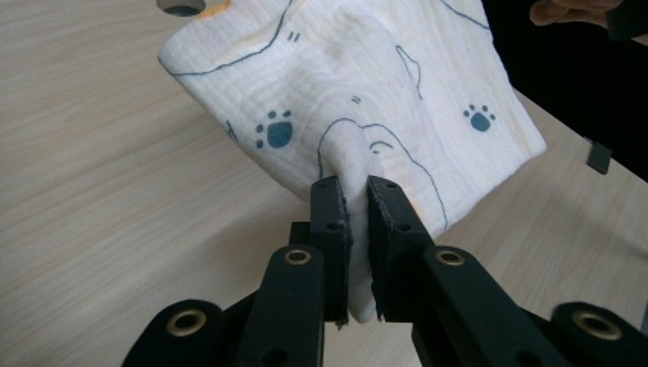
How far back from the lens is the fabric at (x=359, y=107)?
12.0cm
